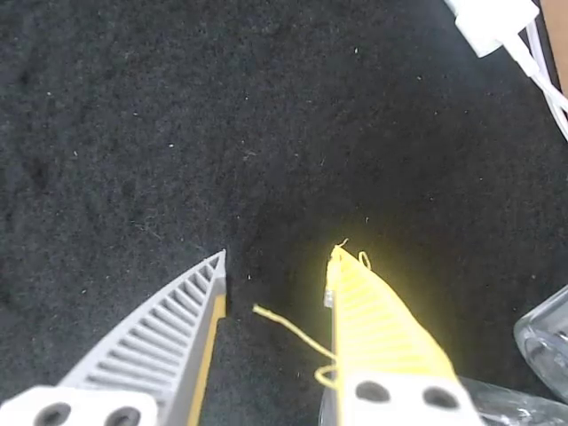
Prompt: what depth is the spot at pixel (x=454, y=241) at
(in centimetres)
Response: about 16.0 centimetres

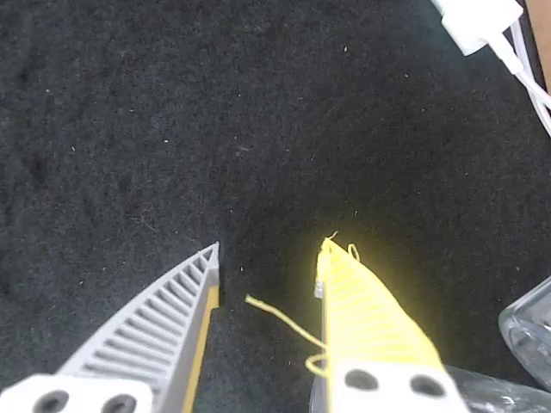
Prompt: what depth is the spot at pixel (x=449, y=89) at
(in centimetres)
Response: about 16.4 centimetres

